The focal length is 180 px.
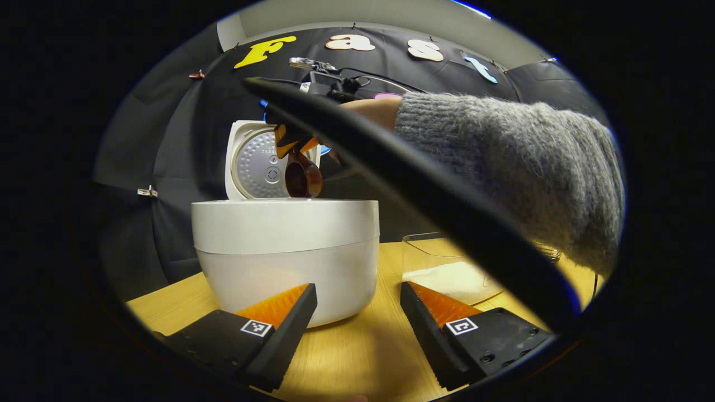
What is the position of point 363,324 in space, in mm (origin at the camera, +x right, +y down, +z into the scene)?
(9, 190, 209)

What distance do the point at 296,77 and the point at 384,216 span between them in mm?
715

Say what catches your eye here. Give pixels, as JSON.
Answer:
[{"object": "grey knitted sleeve", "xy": [514, 162]}, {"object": "dark wooden spoon", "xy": [303, 175]}, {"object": "thick black band", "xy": [424, 195]}, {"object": "wooden table", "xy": [357, 352]}, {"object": "white rice cooker", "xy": [285, 245]}]

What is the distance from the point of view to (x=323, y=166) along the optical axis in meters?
0.583

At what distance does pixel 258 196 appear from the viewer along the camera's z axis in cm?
37.6

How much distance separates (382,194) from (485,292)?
0.503 m

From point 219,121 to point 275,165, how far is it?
465 mm

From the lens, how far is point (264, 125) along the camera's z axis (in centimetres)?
33.0

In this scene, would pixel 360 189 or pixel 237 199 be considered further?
pixel 360 189

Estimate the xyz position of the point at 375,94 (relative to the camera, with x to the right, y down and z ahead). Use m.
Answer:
(0.069, -0.479, 0.536)

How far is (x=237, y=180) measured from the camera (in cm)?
34.3

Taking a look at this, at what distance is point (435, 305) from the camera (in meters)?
0.094

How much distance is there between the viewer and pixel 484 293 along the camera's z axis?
23.1cm

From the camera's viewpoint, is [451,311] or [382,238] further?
[382,238]

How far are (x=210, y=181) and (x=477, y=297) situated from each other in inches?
35.51

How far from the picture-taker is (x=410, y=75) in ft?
1.746

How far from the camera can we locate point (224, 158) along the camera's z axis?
0.518 meters

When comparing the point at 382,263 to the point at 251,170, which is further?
the point at 382,263
